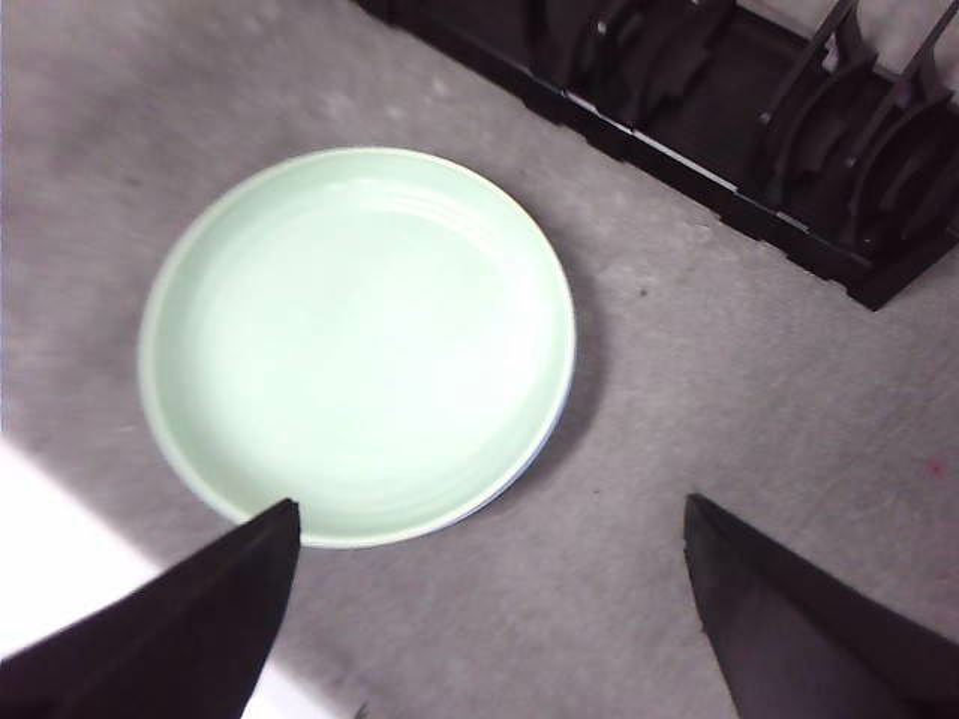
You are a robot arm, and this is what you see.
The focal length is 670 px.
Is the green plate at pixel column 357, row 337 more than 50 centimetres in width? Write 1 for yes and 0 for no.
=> 0
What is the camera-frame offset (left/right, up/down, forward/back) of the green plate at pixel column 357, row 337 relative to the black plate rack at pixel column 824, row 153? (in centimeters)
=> left 24.1 centimetres, down 9.5 centimetres, forward 0.4 centimetres
